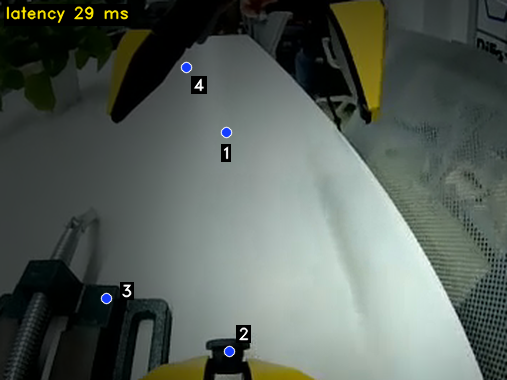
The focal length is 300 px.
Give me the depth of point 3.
5.8 in
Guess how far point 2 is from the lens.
4.4 in
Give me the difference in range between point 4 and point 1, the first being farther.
16.2 in
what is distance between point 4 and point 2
32.7 in
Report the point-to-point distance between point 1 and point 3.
11.3 in
